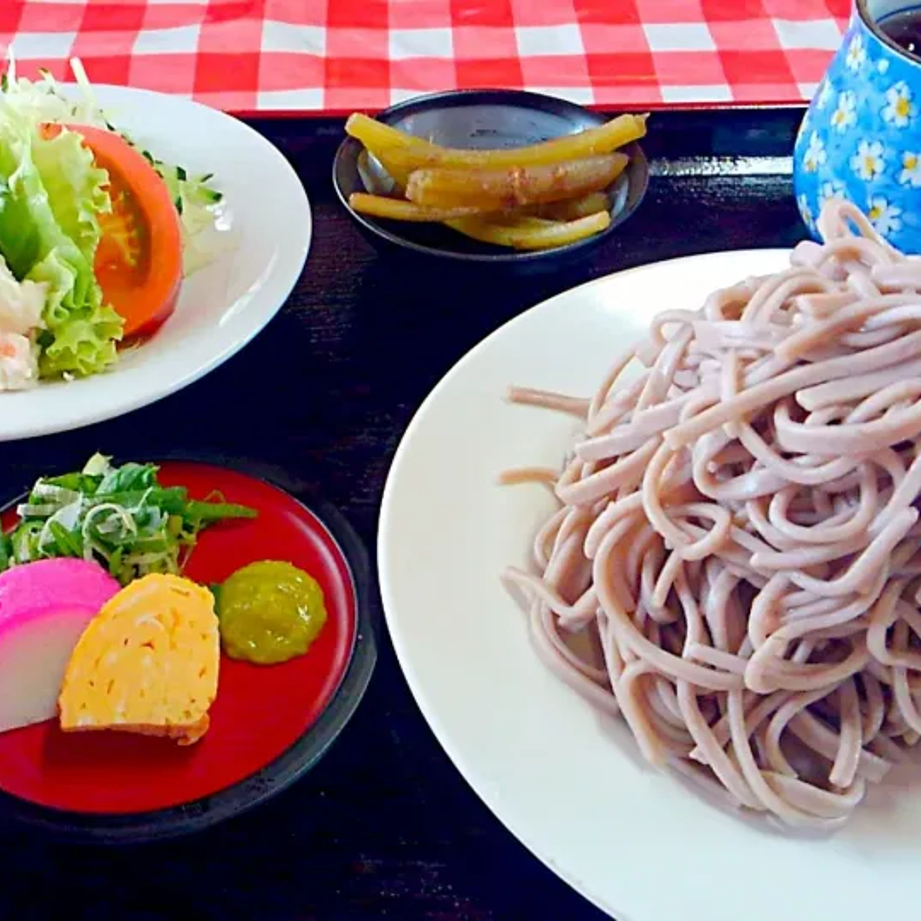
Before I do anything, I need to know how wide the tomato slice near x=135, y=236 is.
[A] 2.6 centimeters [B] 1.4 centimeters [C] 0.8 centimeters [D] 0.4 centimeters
[A] 2.6 centimeters
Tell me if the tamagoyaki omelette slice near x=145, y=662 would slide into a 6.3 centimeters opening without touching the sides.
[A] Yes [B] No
[A] Yes
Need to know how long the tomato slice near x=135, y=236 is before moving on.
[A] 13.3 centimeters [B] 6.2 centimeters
[B] 6.2 centimeters
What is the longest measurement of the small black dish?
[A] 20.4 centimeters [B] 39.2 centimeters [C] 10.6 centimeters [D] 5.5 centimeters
[C] 10.6 centimeters
